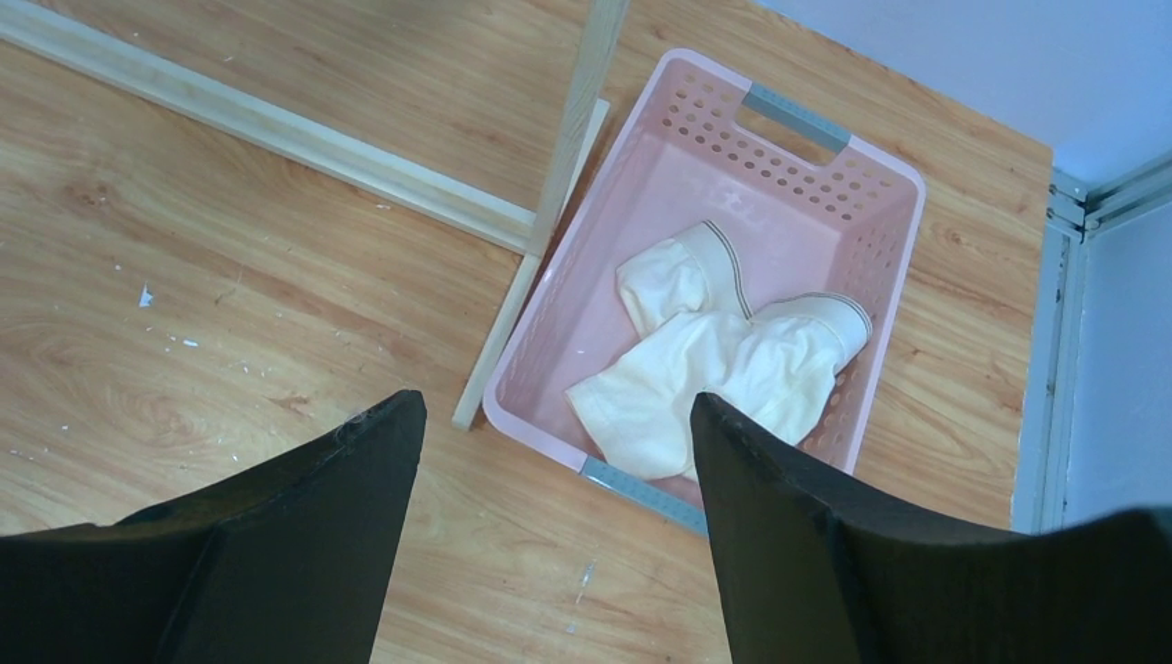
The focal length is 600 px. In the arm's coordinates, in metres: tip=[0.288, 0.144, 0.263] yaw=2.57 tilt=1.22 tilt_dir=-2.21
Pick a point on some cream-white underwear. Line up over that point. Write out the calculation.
Cream-white underwear: pixel (720, 363)
Spot straight below the gripper: (498, 491)
Error right in the image ~ 0.132 m
Error up in the image ~ 0.075 m
Image right, in the arm's axes = (cos(yaw), sin(yaw)) = (cos(2.57), sin(2.57)) = (-0.841, 0.541)
Image up, in the arm's axes = (-sin(yaw), cos(yaw)) = (-0.541, -0.841)
Move = error right * image right + error up * image up = 0.132 * (-0.841, 0.541) + 0.075 * (-0.541, -0.841) = (-0.152, 0.008) m
Goal = tip + move = (0.288, 0.144) + (-0.152, 0.008) = (0.136, 0.152) m
Distance to move = sqrt((-0.152)**2 + 0.008**2) = 0.152 m
Lined up to begin with (within 0.02 m)? 0.152 >= 0.02, so no
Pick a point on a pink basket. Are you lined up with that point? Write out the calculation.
Pink basket: pixel (886, 234)
Spot straight below the gripper: (498, 491)
Error right in the image ~ 0.265 m
Error up in the image ~ 0.179 m
Image right, in the arm's axes = (cos(yaw), sin(yaw)) = (cos(2.57), sin(2.57)) = (-0.841, 0.541)
Image up, in the arm's axes = (-sin(yaw), cos(yaw)) = (-0.541, -0.841)
Move = error right * image right + error up * image up = 0.265 * (-0.841, 0.541) + 0.179 * (-0.541, -0.841) = (-0.320, -0.007) m
Goal = tip + move = (0.288, 0.144) + (-0.320, -0.007) = (-0.032, 0.137) m
Distance to move = sqrt((-0.320)**2 + (-0.007)**2) = 0.320 m
Lined up (within 0.02 m)? 0.320 >= 0.02, so no
